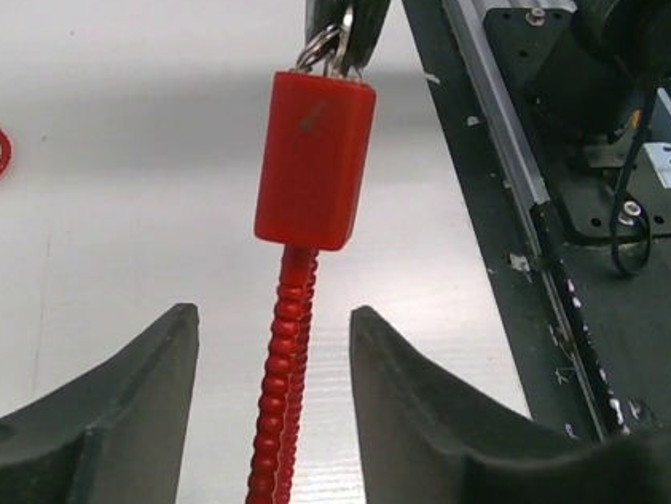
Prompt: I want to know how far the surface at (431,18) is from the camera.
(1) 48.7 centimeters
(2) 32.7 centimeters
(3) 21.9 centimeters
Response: 1

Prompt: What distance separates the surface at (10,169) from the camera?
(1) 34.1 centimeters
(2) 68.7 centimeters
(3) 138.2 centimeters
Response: 1

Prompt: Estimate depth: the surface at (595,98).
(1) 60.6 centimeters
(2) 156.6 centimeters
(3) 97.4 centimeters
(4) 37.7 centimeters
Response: 4

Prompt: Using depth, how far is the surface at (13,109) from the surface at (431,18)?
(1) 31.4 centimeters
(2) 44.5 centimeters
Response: 1

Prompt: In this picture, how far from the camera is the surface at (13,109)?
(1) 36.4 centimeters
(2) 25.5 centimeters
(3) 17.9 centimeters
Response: 1

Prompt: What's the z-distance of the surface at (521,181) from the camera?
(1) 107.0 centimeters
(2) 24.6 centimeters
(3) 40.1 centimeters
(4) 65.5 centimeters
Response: 3

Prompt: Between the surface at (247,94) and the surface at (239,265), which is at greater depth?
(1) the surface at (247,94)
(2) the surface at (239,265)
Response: 1

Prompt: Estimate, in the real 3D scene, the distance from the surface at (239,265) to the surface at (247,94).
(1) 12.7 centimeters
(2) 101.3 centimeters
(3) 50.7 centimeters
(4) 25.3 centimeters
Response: 1

